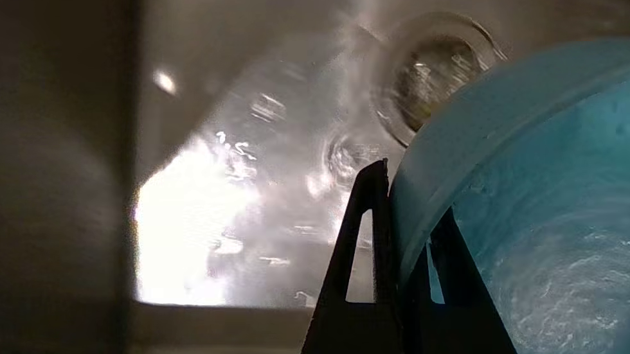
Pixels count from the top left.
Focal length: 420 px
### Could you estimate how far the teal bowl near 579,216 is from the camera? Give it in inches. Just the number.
6.0

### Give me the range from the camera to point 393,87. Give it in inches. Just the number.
13.9

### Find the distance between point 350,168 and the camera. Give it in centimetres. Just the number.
36.5

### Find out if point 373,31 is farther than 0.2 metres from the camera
yes

